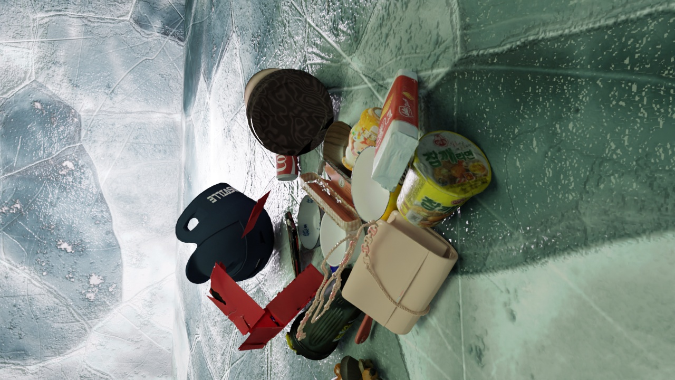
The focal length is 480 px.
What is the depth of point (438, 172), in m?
0.57
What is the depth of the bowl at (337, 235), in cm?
87.1
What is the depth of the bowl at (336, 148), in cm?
89.0
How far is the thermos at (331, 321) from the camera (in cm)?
88.0
